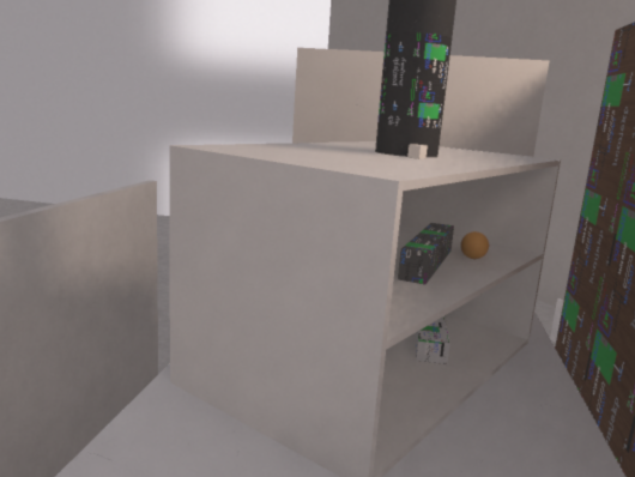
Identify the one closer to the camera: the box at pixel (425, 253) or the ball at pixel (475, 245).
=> The box.
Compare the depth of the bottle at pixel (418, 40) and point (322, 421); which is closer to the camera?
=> Point (322, 421).
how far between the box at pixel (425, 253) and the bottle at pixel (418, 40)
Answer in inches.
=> 10.6 inches.
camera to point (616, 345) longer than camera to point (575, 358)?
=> No.
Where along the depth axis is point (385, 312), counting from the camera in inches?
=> 19.9 inches.
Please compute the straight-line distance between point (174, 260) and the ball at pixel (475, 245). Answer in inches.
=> 17.0 inches.
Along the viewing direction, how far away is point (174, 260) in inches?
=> 27.2 inches.
